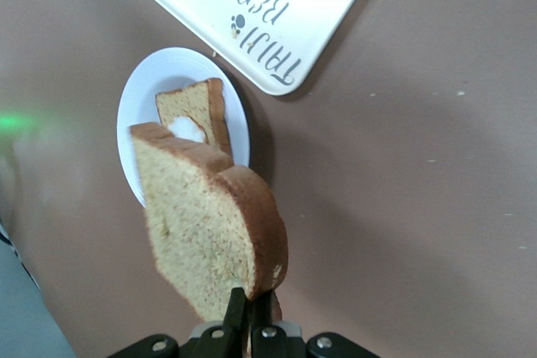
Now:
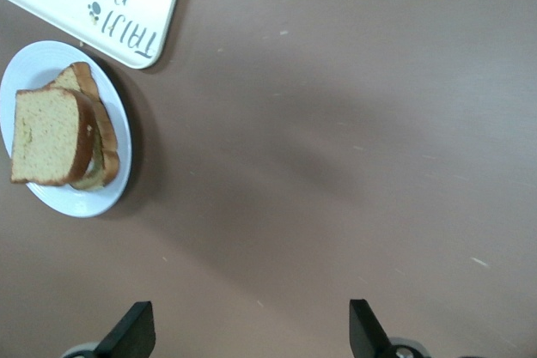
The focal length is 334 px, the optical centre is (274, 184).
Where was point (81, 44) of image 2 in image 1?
[214, 54]
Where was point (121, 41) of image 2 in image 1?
[259, 61]
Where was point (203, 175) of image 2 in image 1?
[314, 221]
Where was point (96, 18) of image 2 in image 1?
[237, 31]
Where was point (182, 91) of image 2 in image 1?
[314, 128]
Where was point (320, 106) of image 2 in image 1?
[484, 187]
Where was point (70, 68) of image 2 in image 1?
[205, 83]
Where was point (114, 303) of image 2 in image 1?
[184, 314]
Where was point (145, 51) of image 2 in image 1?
[283, 77]
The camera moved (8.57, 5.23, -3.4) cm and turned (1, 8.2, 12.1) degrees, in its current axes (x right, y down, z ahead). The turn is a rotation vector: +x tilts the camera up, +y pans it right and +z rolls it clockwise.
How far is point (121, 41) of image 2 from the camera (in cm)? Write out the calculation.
In image 1: (259, 61)
Lens distortion: small
With the camera's turn undone = (259, 61) rotated by (-1, -8.2, -12.1) degrees = (186, 76)
Parallax in x = 186 - 121 = 65 px
Pixels from centre = 186 - 274 = -88 px
Depth = (focal length * move right - pixels from centre * move ahead) / parallax = (334 * 8.57 - (-88) * (-3.4)) / 65 = (2862.38 - 299.2) / 65 = 2563.18 / 65 = 39.4 cm
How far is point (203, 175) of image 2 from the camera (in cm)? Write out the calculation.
In image 1: (314, 221)
Lens distortion: small
With the camera's turn undone = (314, 221) rotated by (-1, -8.2, -12.1) degrees = (274, 222)
Parallax in x = 274 - 203 = 71 px
Pixels from centre = 274 - 274 = 0 px
Depth = (focal length * move right - pixels from centre * move ahead) / parallax = (334 * 8.57 - 0 * (-3.4)) / 71 = (2862.38 - 0) / 71 = 2862.38 / 71 = 40.3 cm
